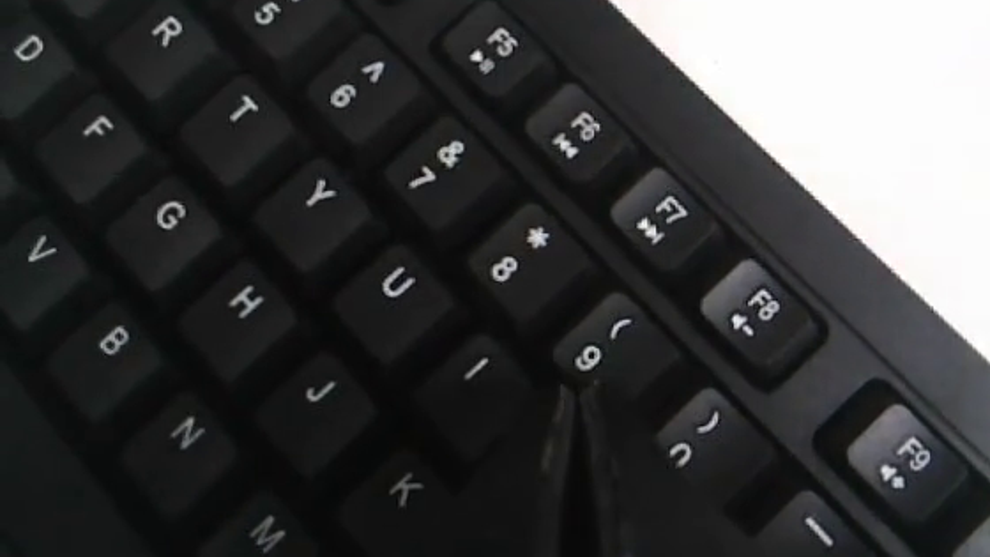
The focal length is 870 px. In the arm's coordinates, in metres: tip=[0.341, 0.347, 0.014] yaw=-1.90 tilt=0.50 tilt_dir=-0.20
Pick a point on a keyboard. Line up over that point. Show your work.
Keyboard: pixel (230, 126)
Where the gripper would land: (576, 488)
Error right in the picture ~ -0.056 m
Error up in the picture ~ 0.054 m
Picture right, in the arm's axes = (cos(yaw), sin(yaw)) = (cos(-1.90), sin(-1.90)) = (-0.323, -0.946)
Picture up, in the arm's axes = (-sin(yaw), cos(yaw)) = (0.946, -0.323)
Move = error right * picture right + error up * picture up = -0.056 * (-0.323, -0.946) + 0.054 * (0.946, -0.323) = (0.069, 0.036) m
Target = tip + move = (0.341, 0.347) + (0.069, 0.036) = (0.410, 0.383) m
Length of the move = sqrt(0.069**2 + 0.036**2) = 0.078 m
Lined up to begin with (within 0.02 m)? 0.078 >= 0.02, so no
